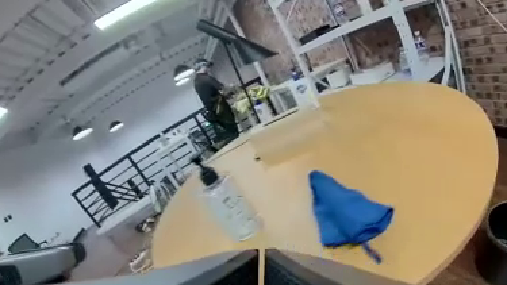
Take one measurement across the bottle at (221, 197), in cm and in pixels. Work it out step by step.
True size ≈ 5.5 cm
Opposite edges: (209, 206), (237, 187)
Size in pixels = √((237 − 209)² + (206 − 187)²) = 34 px
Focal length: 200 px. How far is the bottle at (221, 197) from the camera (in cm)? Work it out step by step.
Depth = focal length × true size / size in pixels = 200 × 5.5 / 34 = 32.4 cm
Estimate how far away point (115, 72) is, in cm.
360.3
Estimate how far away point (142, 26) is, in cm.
270.5
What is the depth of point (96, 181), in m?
3.04
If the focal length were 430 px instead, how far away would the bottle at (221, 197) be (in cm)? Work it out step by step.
Depth = focal length × true size / size in pixels = 430 × 5.5 / 34 = 69.6 cm
